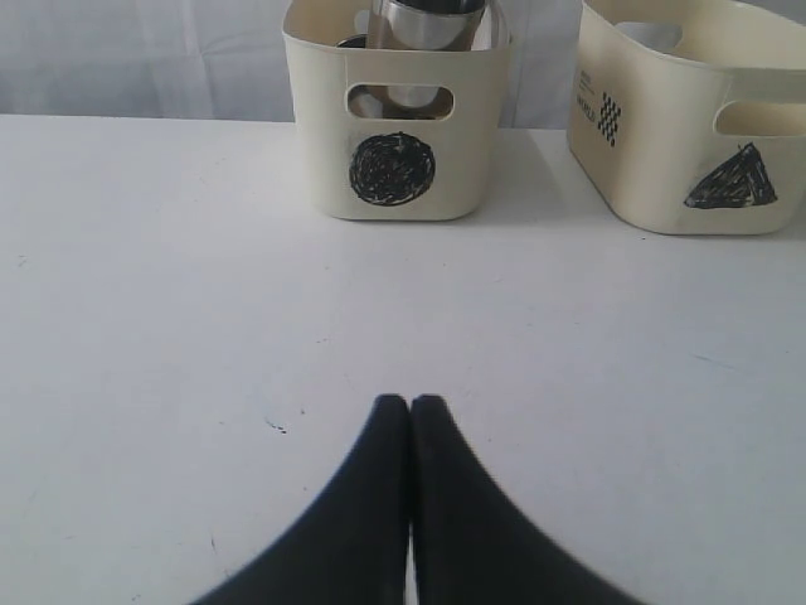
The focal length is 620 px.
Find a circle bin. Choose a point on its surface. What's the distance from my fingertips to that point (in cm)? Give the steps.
Where the fingertips would meet: at (409, 440), depth ≈ 12.0 cm
Circle bin: at (375, 169), depth ≈ 47.9 cm
Forward = object depth − fingertip depth = 47.9 − 12.0 = 35.9 cm
Right of the fingertips ≈ -2.1 cm
Down from the fingertips ≈ -11.3 cm
Total distance = √(forward² + right² + down²) = √(35.9² + (-2.1)² + (-11.3)²) = 37.7 cm
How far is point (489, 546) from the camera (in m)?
0.070
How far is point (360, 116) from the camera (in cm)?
45.8
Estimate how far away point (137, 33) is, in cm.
71.5
